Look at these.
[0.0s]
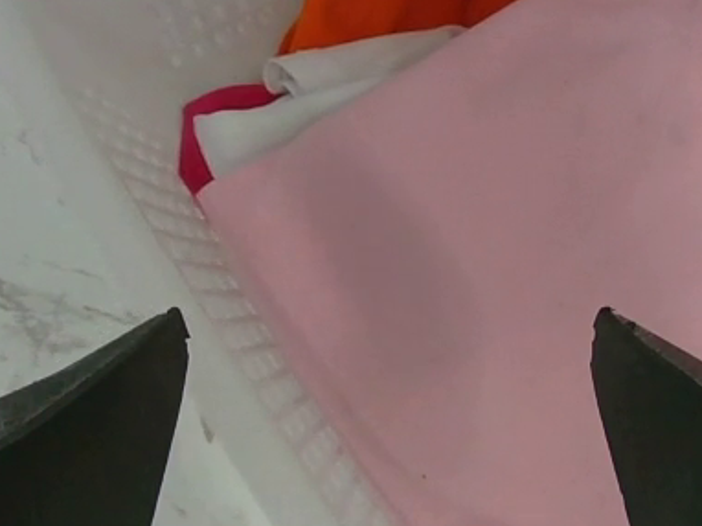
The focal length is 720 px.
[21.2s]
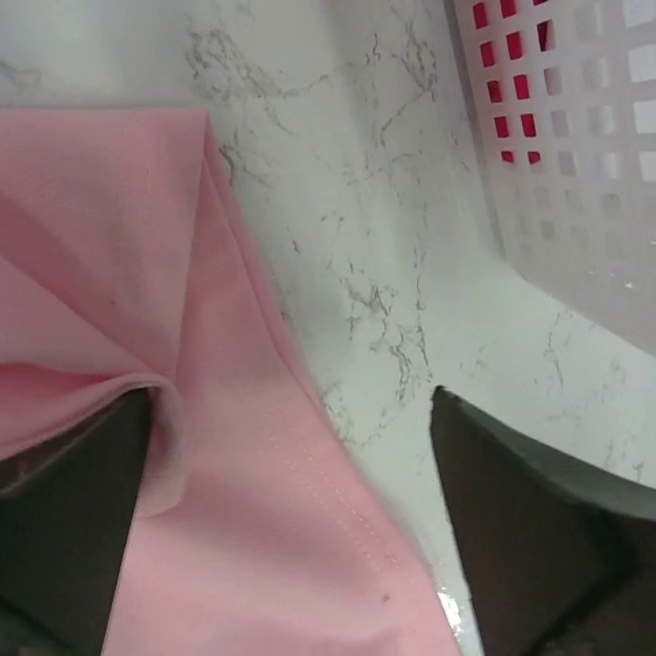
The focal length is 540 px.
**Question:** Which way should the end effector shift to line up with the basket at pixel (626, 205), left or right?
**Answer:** right

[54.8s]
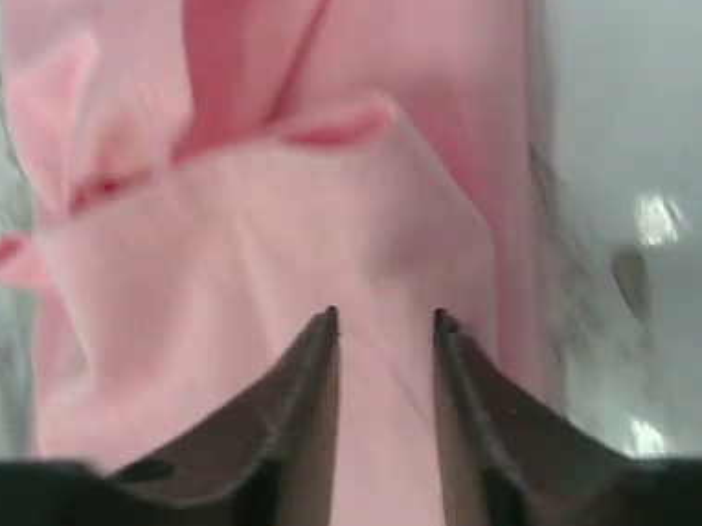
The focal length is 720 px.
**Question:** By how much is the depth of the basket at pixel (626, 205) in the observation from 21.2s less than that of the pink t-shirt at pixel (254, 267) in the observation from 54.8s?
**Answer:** 5.9 centimeters

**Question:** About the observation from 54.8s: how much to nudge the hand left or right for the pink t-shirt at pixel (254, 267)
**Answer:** left: 3.4 centimeters

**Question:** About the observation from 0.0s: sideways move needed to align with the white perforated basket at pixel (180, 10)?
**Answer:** left: 7.6 centimeters

